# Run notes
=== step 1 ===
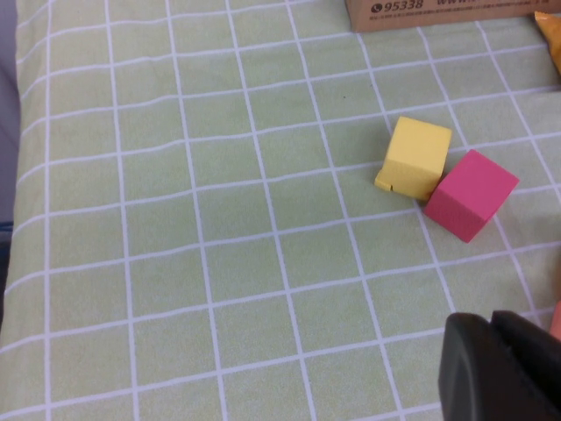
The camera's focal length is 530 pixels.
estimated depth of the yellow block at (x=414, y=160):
335 mm
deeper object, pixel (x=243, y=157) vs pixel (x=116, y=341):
pixel (x=243, y=157)
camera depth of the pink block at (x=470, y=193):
324 mm
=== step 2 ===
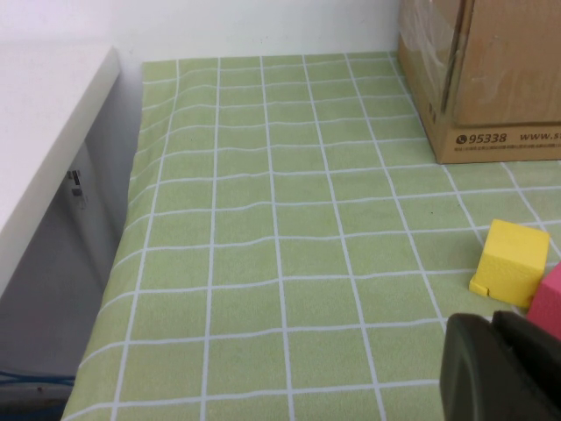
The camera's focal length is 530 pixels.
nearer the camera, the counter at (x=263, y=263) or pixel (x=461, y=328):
pixel (x=461, y=328)
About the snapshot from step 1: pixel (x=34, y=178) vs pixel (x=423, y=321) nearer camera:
pixel (x=423, y=321)
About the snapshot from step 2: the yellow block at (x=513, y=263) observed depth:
323 mm
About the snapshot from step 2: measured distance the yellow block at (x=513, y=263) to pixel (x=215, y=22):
433 mm
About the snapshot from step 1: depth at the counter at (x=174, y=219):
357 mm
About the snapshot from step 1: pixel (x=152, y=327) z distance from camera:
324 mm
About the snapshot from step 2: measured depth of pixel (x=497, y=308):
340 mm
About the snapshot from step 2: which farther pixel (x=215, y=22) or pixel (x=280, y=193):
pixel (x=215, y=22)
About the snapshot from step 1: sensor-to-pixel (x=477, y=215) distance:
319 mm
